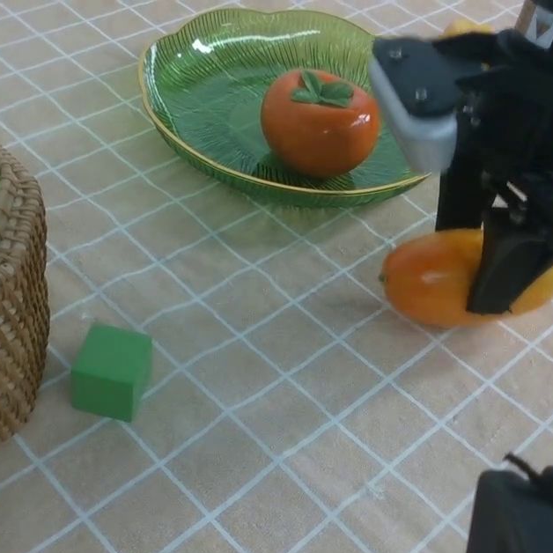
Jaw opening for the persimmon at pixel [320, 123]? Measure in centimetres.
8.9 centimetres.

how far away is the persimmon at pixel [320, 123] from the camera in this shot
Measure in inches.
22.1 inches.

